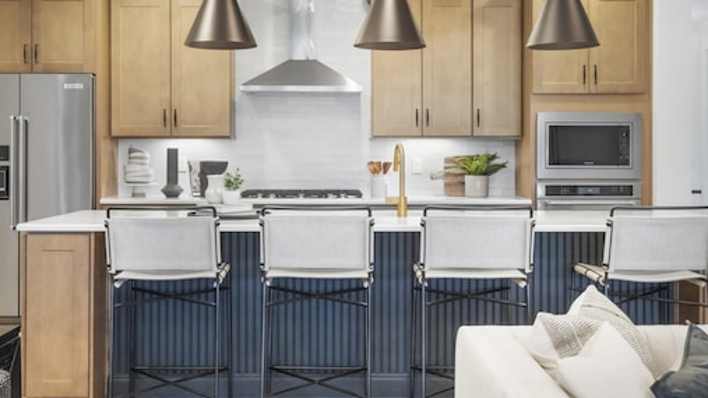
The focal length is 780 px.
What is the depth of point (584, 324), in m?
1.95
